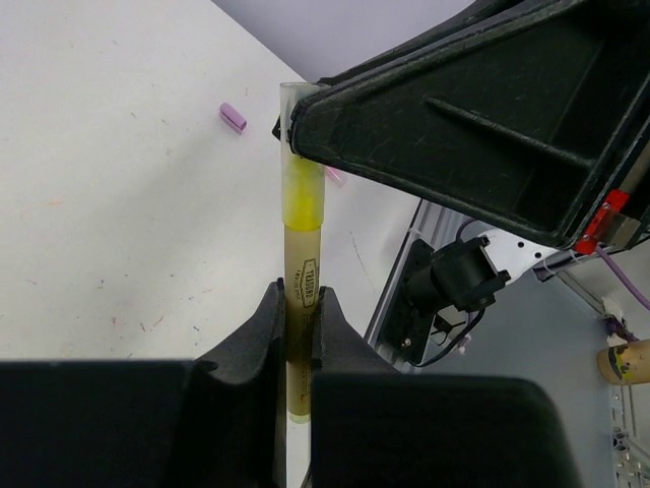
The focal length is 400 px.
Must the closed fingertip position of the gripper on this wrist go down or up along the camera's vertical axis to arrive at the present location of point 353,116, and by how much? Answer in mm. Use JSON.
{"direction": "up", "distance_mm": 49}

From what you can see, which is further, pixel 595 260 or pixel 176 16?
pixel 595 260

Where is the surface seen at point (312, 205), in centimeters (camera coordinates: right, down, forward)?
(-0.3, -1.1, 11.0)

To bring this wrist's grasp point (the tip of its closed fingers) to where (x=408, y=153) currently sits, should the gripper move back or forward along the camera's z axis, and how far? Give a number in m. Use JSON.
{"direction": "back", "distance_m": 0.047}

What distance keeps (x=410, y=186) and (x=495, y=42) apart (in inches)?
1.54

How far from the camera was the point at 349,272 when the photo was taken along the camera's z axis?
556 mm

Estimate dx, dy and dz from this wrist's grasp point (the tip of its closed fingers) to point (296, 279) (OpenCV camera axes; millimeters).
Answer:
(-2, -8, -30)

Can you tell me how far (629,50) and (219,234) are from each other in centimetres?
43.4

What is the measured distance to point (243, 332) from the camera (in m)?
0.099

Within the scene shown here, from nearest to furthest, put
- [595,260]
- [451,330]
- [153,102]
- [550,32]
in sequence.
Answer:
1. [550,32]
2. [153,102]
3. [451,330]
4. [595,260]

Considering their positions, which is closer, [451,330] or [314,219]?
[314,219]

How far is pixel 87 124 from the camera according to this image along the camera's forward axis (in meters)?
0.453

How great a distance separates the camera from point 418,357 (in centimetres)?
53.4

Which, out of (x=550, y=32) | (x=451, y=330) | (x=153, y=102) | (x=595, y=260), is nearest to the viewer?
(x=550, y=32)

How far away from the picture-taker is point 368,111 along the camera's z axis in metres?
0.095

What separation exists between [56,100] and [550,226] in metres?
0.524

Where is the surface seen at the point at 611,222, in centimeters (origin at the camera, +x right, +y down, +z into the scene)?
(7.9, -0.7, 10.7)

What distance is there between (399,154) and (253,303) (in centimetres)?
38.7

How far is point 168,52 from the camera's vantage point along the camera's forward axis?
1.834 ft

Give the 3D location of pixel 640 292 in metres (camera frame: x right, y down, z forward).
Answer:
(0.709, 0.102, 0.879)

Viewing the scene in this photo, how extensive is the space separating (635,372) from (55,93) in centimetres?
98.8

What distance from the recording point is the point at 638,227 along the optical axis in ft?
0.348

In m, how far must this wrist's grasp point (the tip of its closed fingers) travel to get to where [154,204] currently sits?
0.364

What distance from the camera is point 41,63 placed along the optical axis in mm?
457

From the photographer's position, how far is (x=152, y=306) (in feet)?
1.335

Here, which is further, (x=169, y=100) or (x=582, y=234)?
(x=169, y=100)

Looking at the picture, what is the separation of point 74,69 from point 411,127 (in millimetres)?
528
